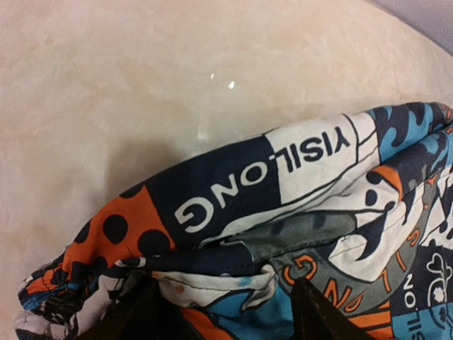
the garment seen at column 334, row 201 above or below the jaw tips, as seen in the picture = above
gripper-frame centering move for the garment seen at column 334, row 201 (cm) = 5.4 to the right, 2.4 up
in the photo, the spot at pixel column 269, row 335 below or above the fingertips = below
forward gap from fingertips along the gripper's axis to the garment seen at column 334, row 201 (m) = 0.031
